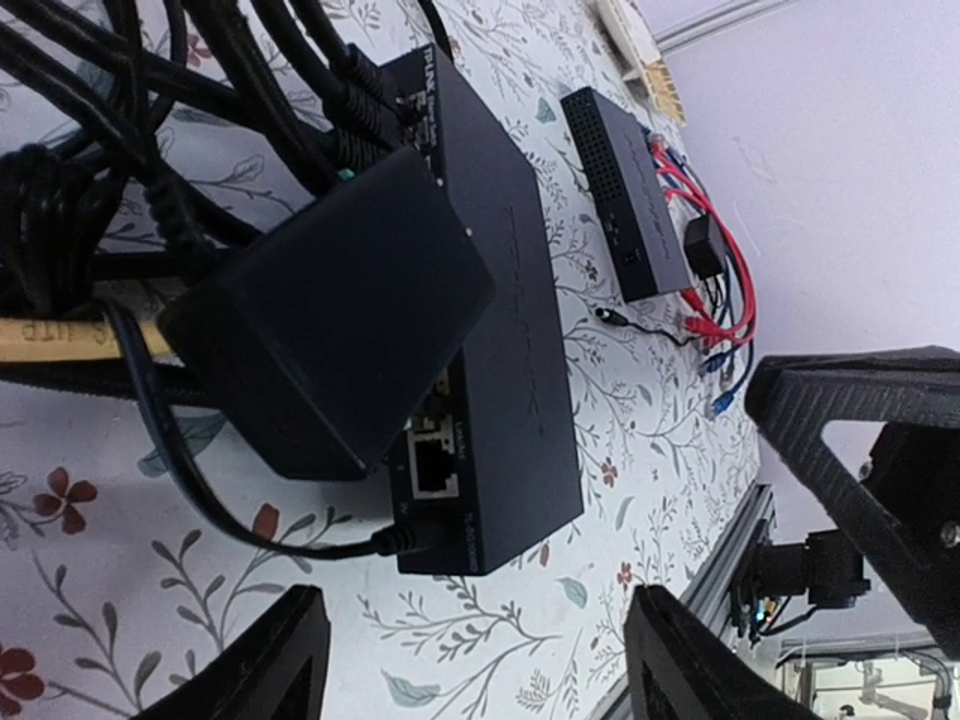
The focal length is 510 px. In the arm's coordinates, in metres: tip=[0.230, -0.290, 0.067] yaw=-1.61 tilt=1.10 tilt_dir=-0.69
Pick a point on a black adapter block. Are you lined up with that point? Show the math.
Black adapter block: pixel (324, 330)
Where the gripper would land if lowered vertically: (311, 581)
Error right in the image ≈ -0.048 m, ignoring height (the point only appears right of the landing spot because of the viewpoint)
Error up in the image ≈ 0.042 m
Image right, in the arm's axes = (cos(yaw), sin(yaw)) = (cos(-1.61), sin(-1.61)) = (-0.039, -0.999)
Image up, in the arm's axes = (-sin(yaw), cos(yaw)) = (0.999, -0.039)
Move = error right · image right + error up · image up = -0.048 · (-0.039, -0.999) + 0.042 · (0.999, -0.039) = (0.044, 0.046) m
Target = tip + move = (0.230, -0.290) + (0.044, 0.046) = (0.274, -0.244) m
Distance to move = √(0.044² + 0.046²) = 0.064 m
Lined up (within 0.02 m)? 0.064 ≥ 0.02, so no
